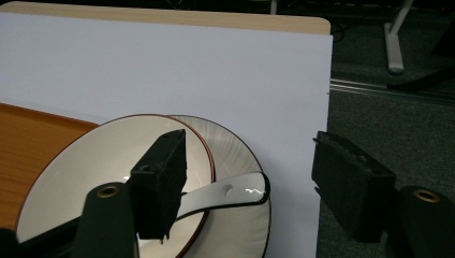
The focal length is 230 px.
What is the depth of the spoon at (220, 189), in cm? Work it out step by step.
Physical size ≈ 1.3 cm
Opposite edges: (219, 181), (224, 206)
Size in the image = sqrt((224 - 219)^2 + (206 - 181)^2) = 25 px
Depth = focal length * physical size / size in the image = 230 * 1.3 / 25 = 12.0 cm
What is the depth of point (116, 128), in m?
0.171
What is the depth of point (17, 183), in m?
0.229
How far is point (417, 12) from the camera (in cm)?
160.1
